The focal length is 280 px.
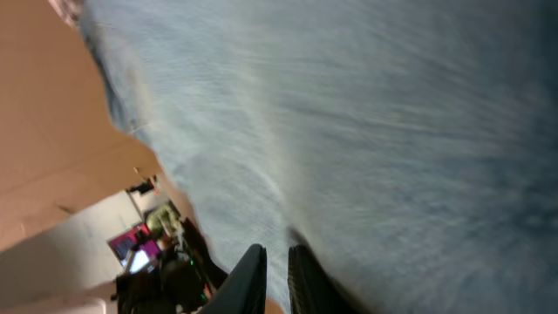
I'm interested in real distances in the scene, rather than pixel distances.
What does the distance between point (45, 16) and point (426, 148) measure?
1.003m

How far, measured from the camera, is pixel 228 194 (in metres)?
0.139

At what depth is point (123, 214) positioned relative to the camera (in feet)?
11.811

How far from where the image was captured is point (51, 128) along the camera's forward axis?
0.803m

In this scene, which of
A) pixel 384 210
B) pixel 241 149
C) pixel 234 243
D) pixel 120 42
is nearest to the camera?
pixel 384 210

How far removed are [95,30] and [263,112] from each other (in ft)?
1.137

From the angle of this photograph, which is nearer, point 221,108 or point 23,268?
point 221,108

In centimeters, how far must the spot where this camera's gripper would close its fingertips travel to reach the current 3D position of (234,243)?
5.6

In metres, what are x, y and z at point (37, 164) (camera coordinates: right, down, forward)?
(-0.686, 0.025, 0.805)

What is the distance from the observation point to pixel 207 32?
12.2 cm

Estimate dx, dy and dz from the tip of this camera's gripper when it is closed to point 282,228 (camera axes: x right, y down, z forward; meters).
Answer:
(0.003, -0.007, 0.013)

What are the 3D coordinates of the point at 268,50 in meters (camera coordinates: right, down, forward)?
(-0.003, -0.034, 0.091)

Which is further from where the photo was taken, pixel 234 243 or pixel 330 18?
pixel 234 243

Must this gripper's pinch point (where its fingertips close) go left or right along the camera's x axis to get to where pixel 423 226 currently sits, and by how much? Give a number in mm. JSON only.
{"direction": "right", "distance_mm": 33}

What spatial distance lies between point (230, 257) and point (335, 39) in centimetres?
12.4

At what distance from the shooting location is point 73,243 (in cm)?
335.6

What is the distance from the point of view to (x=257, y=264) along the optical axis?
7.8cm

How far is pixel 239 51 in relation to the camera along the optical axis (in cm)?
10.4

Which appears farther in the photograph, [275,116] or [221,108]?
[221,108]

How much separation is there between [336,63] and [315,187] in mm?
36

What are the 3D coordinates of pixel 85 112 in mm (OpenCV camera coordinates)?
(-575, -129, 843)

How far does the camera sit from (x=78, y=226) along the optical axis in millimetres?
3353

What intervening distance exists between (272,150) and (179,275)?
471 mm

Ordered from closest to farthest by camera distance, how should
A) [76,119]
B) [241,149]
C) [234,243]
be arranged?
1. [241,149]
2. [234,243]
3. [76,119]

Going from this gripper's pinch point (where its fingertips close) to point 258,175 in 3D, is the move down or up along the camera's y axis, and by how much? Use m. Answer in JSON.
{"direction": "up", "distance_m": 0.027}

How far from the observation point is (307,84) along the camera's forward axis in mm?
81
